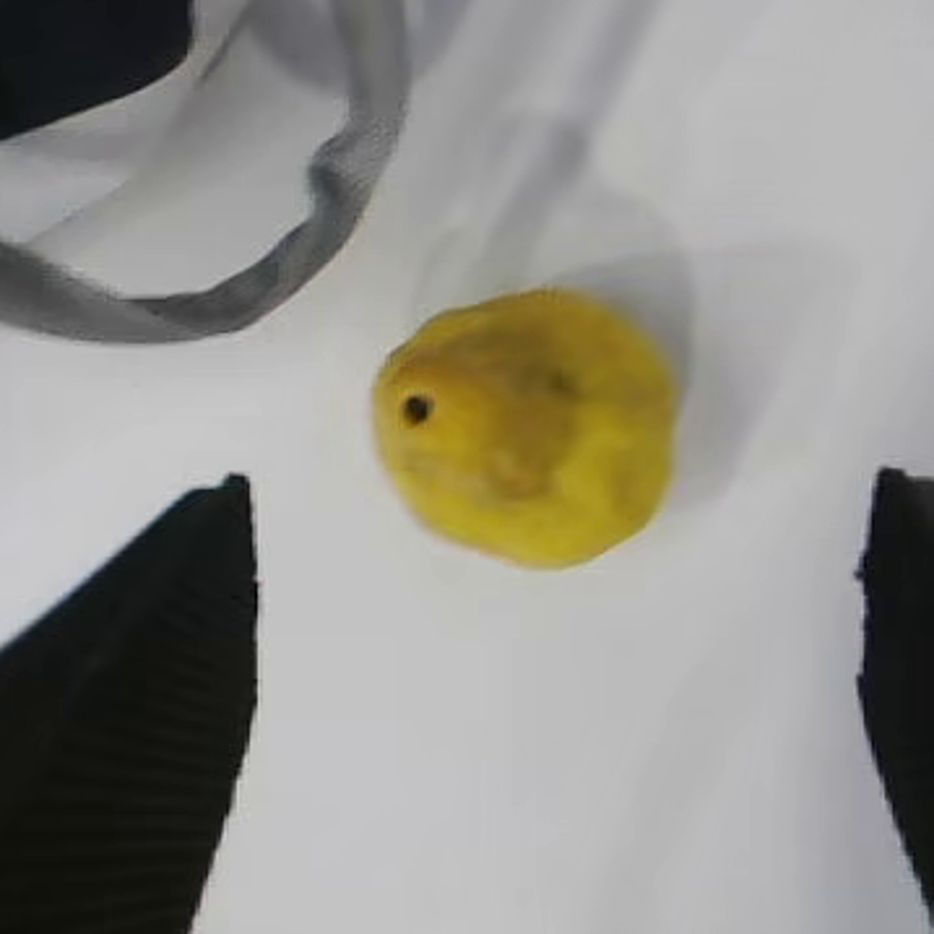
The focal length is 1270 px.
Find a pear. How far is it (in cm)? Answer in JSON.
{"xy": [524, 427], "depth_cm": 26.8}
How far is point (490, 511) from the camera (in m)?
0.275
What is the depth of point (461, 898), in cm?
34.5
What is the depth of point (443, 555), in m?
0.347
